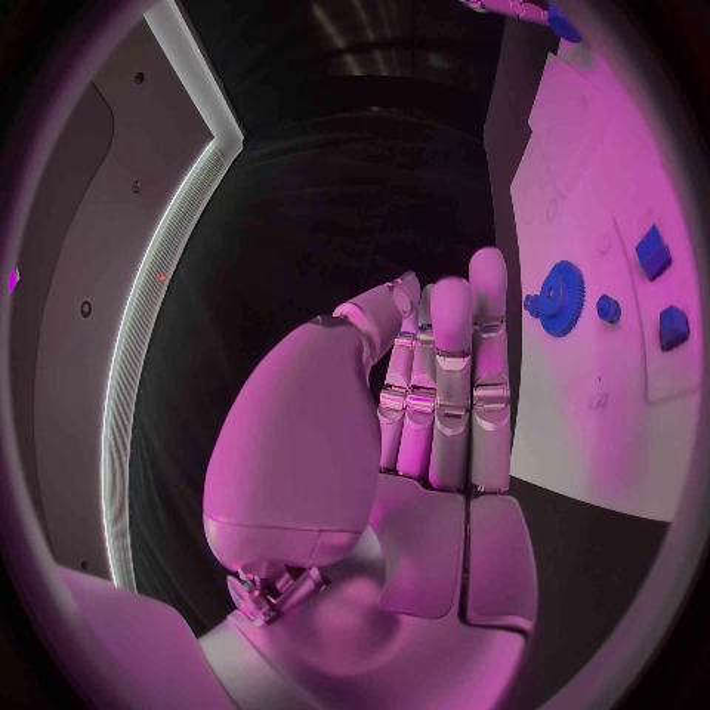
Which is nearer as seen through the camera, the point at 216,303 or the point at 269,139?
the point at 216,303

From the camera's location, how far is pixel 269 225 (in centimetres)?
78.6

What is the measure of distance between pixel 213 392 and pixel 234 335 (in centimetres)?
19.5

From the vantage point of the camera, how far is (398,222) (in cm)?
65.9

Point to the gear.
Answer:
(562,296)

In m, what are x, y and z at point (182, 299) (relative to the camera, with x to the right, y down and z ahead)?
(-0.938, -0.246, 0.826)

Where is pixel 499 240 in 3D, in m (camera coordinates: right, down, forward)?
(0.270, -0.179, 0.308)

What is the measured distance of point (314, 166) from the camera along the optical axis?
837 mm

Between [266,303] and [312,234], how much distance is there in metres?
0.28

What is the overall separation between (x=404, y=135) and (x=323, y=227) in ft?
2.03

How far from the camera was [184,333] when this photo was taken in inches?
30.00

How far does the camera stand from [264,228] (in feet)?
2.60

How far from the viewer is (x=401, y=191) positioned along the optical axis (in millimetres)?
690

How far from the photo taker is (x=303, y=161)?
86.8 cm

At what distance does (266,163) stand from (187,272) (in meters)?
0.71

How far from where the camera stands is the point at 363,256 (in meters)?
0.65

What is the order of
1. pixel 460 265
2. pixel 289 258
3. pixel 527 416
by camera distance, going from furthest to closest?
pixel 289 258 → pixel 460 265 → pixel 527 416

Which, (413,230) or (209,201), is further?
(209,201)
